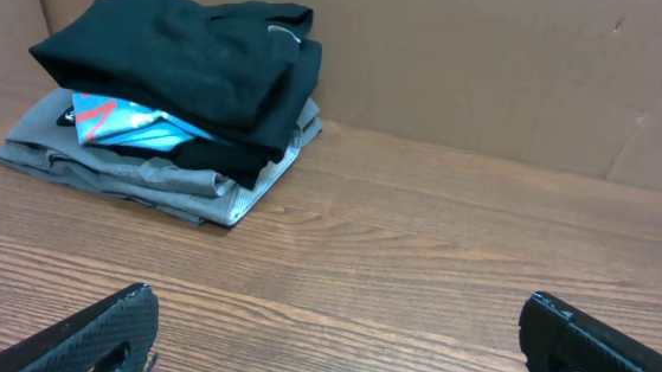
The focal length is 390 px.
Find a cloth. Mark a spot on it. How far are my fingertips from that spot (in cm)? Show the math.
Where the fingertips would meet: at (339, 306), depth ≈ 9.5 cm
Cloth: at (216, 64), depth ≈ 33.9 cm
Forward = object depth - fingertip depth = 33.9 - 9.5 = 24.4 cm
Right of the fingertips ≈ -11.1 cm
Down from the fingertips ≈ -12.8 cm
Distance = √(forward² + right² + down²) = √(24.4² + (-11.1)² + (-12.8)²) = 29.7 cm
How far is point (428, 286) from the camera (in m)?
0.34
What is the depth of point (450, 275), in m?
0.36
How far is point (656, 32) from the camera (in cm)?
50.3
